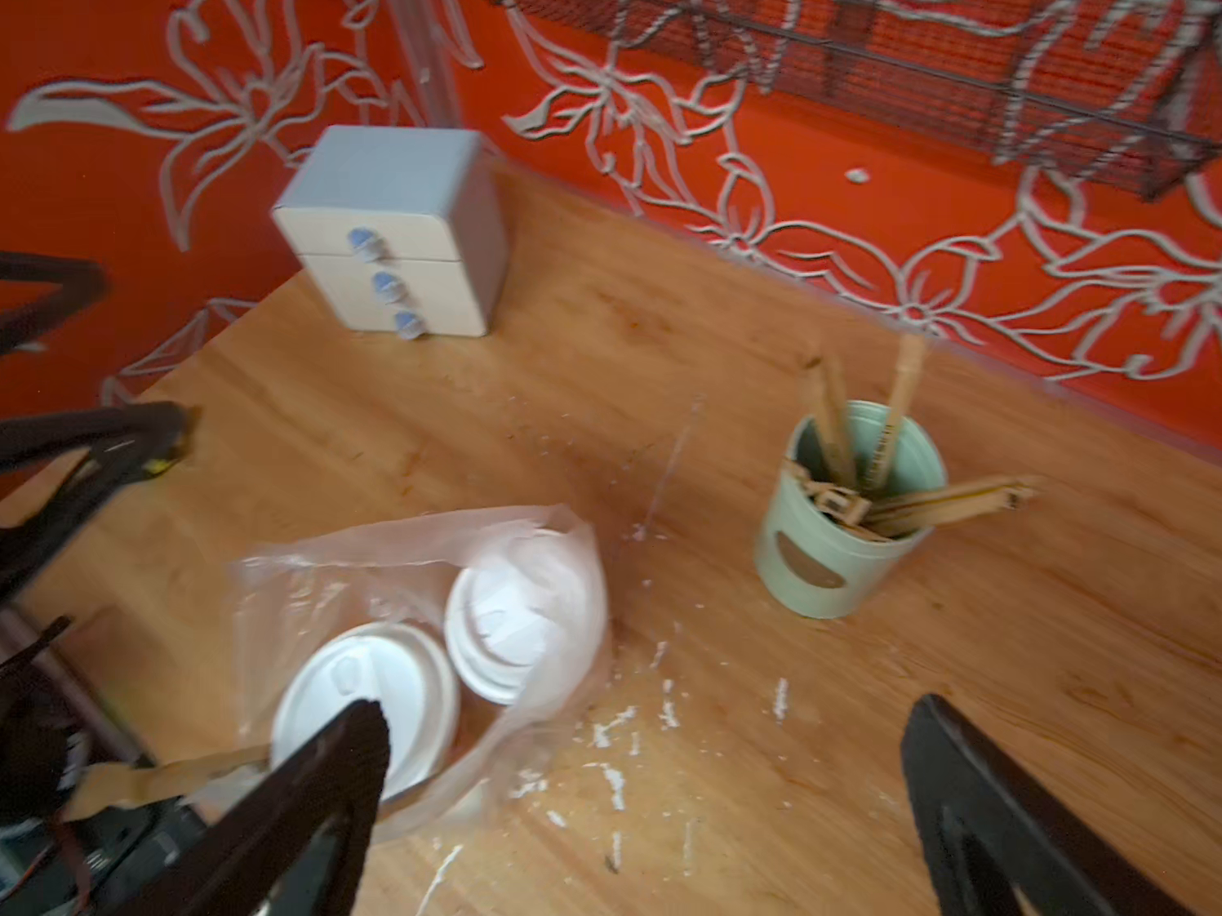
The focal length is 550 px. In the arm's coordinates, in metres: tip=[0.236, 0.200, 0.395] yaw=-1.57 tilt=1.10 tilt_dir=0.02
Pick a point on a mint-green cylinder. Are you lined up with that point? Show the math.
Mint-green cylinder: at (819, 566)
Going straight down, the gripper lands at: (667, 821)
Error right in the picture ~ 0.112 m
Error up in the picture ~ 0.138 m
Picture right, in the arm's axes = (cos(yaw), sin(yaw)) = (cos(-1.57), sin(-1.57)) = (0.001, -1.000)
Picture up, in the arm's axes = (-sin(yaw), cos(yaw)) = (1.000, 0.001)
Move = error right * picture right + error up * picture up = 0.112 * (0.001, -1.000) + 0.138 * (1.000, 0.001) = (0.138, -0.112) m
Goal = tip + move = (0.236, 0.200) + (0.138, -0.112) = (0.374, 0.088) m
Length of the move = sqrt(0.138**2 + (-0.112)**2) = 0.178 m
Lined up (within 0.02 m)? 0.178 >= 0.02, so no
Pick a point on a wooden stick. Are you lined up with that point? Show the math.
Wooden stick: at (884, 472)
Going straight down, the gripper lands at: (667, 821)
Error right in the picture ~ 0.169 m
Error up in the picture ~ 0.201 m
Picture right, in the arm's axes = (cos(yaw), sin(yaw)) = (cos(-1.57), sin(-1.57)) = (0.001, -1.000)
Picture up, in the arm's axes = (-sin(yaw), cos(yaw)) = (1.000, 0.001)
Move = error right * picture right + error up * picture up = 0.169 * (0.001, -1.000) + 0.201 * (1.000, 0.001) = (0.201, -0.169) m
Goal = tip + move = (0.236, 0.200) + (0.201, -0.169) = (0.437, 0.031) m
Length of the move = sqrt(0.201**2 + (-0.169)**2) = 0.263 m
Lined up (within 0.02 m)? 0.263 >= 0.02, so no
